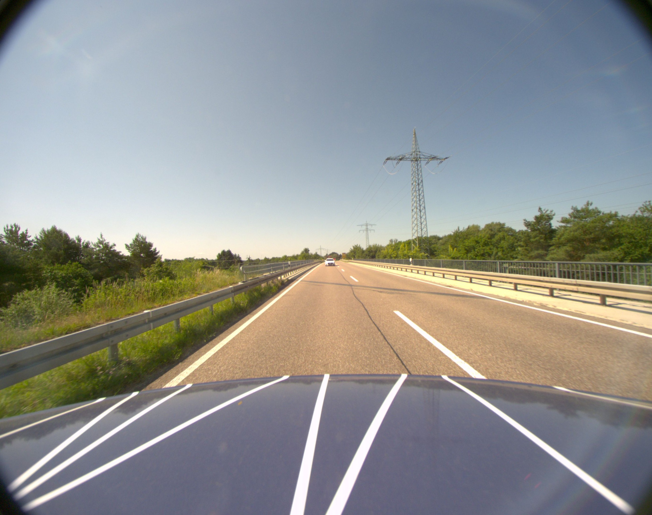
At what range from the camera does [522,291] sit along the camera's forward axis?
8927mm

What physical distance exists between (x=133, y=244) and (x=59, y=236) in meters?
9.45

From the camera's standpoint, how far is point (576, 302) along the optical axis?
22.4ft

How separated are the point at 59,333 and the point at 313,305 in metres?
6.45

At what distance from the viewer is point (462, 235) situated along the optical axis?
6195cm

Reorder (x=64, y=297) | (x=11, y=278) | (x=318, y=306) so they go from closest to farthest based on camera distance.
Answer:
(x=318, y=306) → (x=64, y=297) → (x=11, y=278)

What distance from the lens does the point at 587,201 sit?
949 inches

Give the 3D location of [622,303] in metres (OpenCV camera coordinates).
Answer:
(6.60, 0.98, 5.12)

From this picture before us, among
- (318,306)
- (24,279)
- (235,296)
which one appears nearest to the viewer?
(235,296)

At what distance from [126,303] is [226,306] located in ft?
13.6

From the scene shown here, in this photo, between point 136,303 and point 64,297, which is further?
point 64,297

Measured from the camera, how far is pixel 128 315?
7241 millimetres

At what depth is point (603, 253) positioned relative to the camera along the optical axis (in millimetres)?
22047

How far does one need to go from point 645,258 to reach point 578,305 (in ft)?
88.8

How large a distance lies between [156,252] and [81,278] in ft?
52.6

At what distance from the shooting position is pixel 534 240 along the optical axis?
112 feet

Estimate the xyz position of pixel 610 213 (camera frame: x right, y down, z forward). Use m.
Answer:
(27.64, -4.54, 22.32)

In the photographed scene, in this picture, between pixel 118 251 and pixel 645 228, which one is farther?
pixel 118 251

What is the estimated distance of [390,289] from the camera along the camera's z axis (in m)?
11.5

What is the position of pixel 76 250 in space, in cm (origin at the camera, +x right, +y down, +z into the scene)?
(-4324, -166, 3945)

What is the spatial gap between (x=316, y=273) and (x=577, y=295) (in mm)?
19559

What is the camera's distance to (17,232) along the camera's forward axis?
37.9 meters

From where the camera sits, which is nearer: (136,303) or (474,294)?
(136,303)
